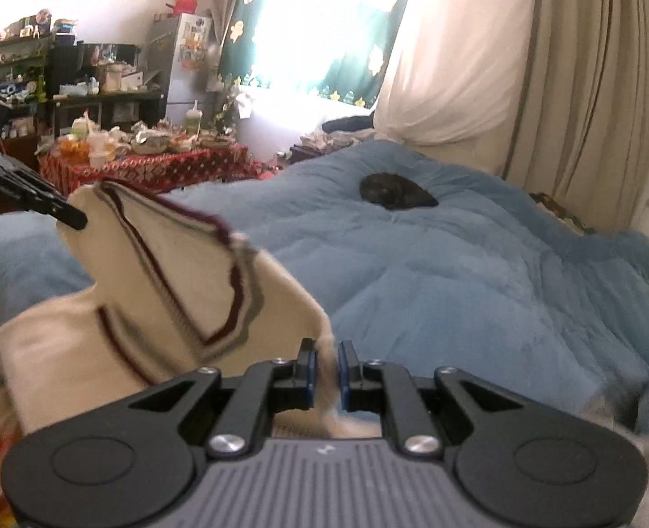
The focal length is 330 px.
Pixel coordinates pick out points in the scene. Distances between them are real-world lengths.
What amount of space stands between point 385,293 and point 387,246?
0.737 feet

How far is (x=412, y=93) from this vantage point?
170.7 centimetres

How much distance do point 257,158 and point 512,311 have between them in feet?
8.205

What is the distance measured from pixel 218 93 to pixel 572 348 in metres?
3.029

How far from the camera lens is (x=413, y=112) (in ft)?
5.639

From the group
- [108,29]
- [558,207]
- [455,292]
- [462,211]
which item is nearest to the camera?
[455,292]

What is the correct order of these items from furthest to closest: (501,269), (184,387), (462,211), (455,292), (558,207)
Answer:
(558,207) → (462,211) → (501,269) → (455,292) → (184,387)

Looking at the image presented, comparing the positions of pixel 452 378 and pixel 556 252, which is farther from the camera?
pixel 556 252

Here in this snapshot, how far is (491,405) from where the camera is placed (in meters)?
0.071

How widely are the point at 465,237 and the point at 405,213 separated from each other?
0.227 m

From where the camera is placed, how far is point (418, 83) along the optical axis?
1676mm

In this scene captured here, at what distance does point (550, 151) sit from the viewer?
136.8 cm

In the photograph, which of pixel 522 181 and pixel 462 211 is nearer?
pixel 462 211

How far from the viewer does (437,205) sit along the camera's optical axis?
123.9 cm

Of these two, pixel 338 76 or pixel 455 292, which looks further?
pixel 338 76

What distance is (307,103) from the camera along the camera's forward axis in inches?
84.74

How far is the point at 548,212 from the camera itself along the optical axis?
53.47 inches

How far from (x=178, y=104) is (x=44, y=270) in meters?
2.663

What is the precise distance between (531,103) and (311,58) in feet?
4.833

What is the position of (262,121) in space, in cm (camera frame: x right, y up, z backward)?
(-49.7, 114.7, -246.8)

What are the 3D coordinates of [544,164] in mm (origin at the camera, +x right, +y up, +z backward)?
(1158, 529, -1410)

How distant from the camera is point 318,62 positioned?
1.984 meters

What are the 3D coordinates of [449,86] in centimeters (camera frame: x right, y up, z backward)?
(70.3, 100.6, -158.4)
